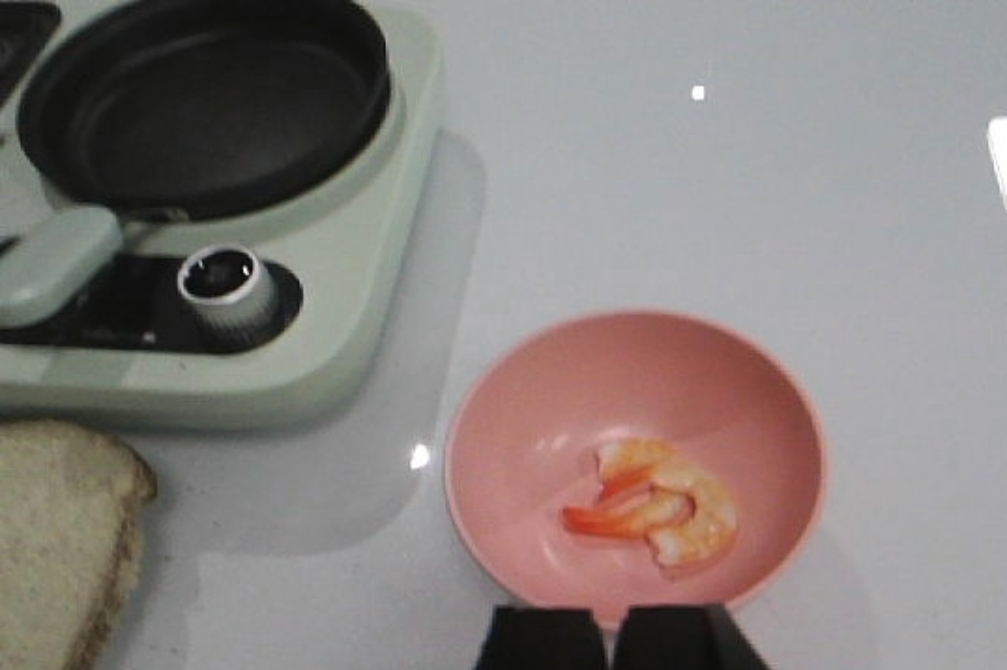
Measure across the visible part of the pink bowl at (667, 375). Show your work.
Real span ~ 13.4 cm
Edge pixels: (450, 503), (819, 427)
Span in the image = sqrt((819 - 450)**2 + (503 - 427)**2) = 377 px
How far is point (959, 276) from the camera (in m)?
0.440
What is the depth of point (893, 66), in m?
0.527
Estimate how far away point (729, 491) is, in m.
0.359
